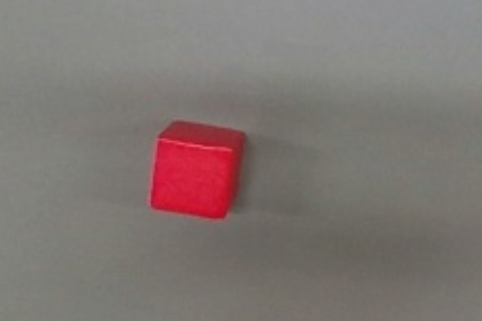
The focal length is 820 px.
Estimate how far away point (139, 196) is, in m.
0.56
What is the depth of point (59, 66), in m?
0.54
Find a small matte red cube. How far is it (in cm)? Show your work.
Pixel: (200, 156)
Edge pixels: (189, 215), (203, 123)
Span in the image = sqrt((203 - 189)^2 + (215 - 123)^2) = 93 px
Real span ≈ 6.0 cm
Depth = focal length * real span / span in the image = 820 * 6.0 / 93 = 52.9 cm
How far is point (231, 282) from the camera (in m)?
0.58
